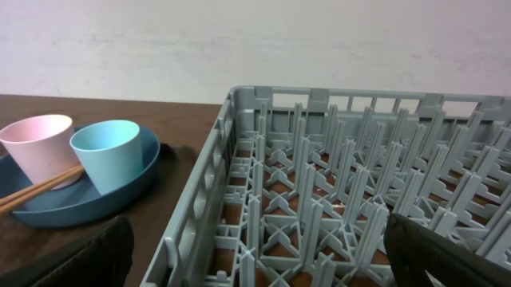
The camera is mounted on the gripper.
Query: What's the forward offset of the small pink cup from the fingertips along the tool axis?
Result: ~0.250 meters.
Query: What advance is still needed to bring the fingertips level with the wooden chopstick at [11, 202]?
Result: ~0.141 meters.
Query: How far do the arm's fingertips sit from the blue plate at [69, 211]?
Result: ~0.260 meters.
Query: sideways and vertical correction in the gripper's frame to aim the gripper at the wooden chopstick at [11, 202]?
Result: Left: 0.249 meters / down: 0.094 meters.
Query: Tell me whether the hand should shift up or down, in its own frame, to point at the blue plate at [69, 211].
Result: Down.
